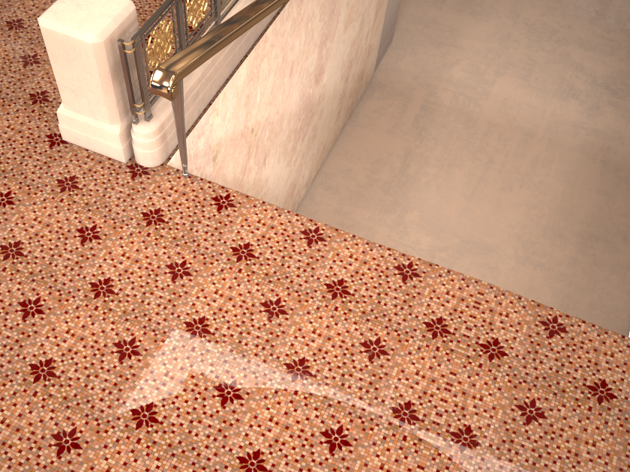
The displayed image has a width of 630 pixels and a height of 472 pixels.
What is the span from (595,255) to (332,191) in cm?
314

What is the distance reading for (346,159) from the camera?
8.42 m

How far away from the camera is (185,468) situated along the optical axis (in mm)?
2890

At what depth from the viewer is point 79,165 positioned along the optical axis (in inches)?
157

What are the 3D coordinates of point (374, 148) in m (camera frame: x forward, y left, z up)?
(8.58, -0.75, 1.08)

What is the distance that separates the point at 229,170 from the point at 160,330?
2.08 meters

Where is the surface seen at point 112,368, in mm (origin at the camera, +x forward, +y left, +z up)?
(3173, 998, -648)

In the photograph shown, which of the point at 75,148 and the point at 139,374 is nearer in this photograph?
the point at 139,374

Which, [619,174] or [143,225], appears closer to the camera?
[143,225]

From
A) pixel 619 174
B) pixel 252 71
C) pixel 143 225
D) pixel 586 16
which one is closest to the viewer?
pixel 143 225

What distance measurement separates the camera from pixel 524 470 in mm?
3030

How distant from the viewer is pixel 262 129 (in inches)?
219

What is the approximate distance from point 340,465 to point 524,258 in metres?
5.30

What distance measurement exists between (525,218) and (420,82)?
8.37 feet

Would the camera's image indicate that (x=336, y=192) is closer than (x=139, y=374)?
No

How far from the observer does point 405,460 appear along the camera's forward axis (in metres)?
3.01

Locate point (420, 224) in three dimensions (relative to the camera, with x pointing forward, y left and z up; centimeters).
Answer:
(787, -123, 13)

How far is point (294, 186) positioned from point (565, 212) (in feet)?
11.0

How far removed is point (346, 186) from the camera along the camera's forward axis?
813 cm

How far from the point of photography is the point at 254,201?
12.9 feet

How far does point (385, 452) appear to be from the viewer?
3.02m

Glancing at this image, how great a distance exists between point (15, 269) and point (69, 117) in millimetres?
983

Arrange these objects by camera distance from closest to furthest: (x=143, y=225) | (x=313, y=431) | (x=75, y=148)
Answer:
(x=313, y=431), (x=143, y=225), (x=75, y=148)
